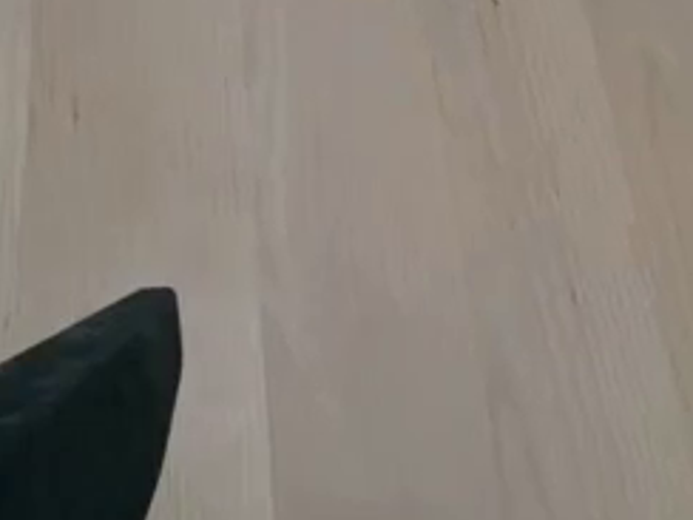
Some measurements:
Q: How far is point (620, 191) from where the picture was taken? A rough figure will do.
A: Approximately 23 centimetres.
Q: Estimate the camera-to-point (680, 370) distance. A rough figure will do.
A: It's 21 centimetres away.
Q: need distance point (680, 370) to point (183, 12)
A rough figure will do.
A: roughly 14 centimetres
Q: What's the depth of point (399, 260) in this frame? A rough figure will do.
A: Estimated at 21 centimetres.
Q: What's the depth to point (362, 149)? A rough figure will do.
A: Somewhere near 21 centimetres.
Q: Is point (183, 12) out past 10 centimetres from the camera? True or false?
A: true
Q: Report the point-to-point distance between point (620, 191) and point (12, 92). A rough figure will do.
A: It's about 14 centimetres.
